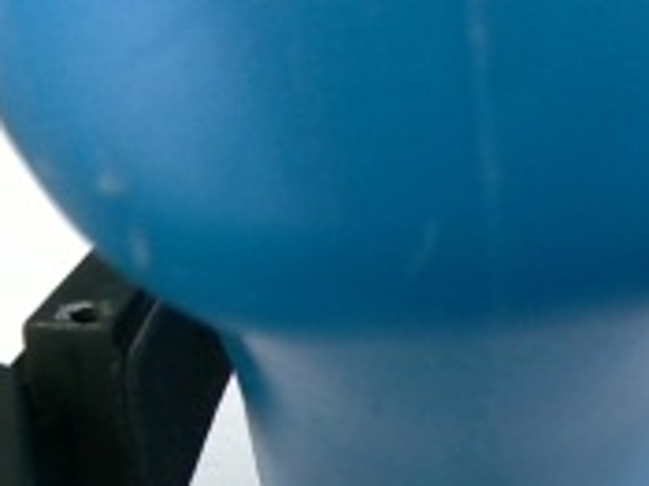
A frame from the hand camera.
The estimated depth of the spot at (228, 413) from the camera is 197 mm.
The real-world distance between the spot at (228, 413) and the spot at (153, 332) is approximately 124 mm.
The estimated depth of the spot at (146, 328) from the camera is 77 mm.
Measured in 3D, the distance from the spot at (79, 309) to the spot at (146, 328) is 6 mm.
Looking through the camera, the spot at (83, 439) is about 74 mm away.
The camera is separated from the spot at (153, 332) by 77 mm.
